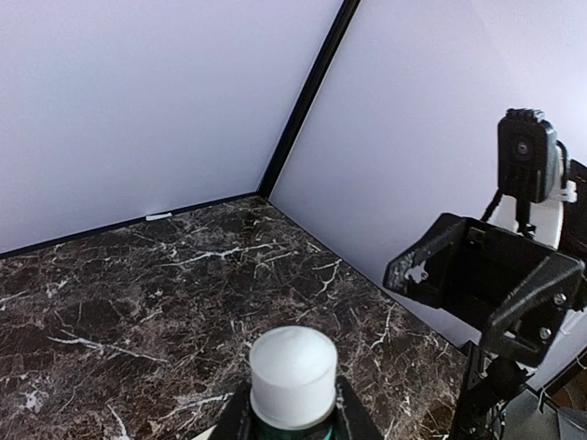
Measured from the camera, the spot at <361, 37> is 28 inches away.
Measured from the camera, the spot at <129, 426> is 11 inches away.
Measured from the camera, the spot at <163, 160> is 23 inches away.
